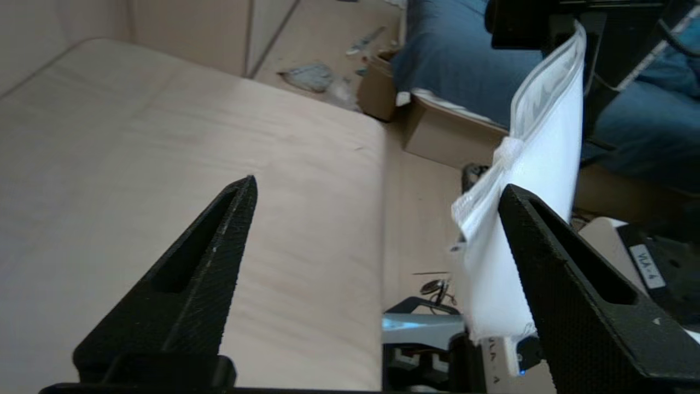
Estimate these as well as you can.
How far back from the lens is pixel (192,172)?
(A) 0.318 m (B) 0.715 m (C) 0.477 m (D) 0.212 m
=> A
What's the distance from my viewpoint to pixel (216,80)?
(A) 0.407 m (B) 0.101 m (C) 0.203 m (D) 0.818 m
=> A
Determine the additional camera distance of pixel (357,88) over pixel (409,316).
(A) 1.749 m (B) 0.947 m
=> B
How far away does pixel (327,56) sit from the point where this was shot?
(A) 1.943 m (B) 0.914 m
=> A
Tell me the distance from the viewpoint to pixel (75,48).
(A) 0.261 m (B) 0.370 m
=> B
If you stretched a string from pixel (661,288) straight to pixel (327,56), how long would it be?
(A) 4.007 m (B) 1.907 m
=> B
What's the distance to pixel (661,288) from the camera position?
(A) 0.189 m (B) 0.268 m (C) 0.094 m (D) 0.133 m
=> B
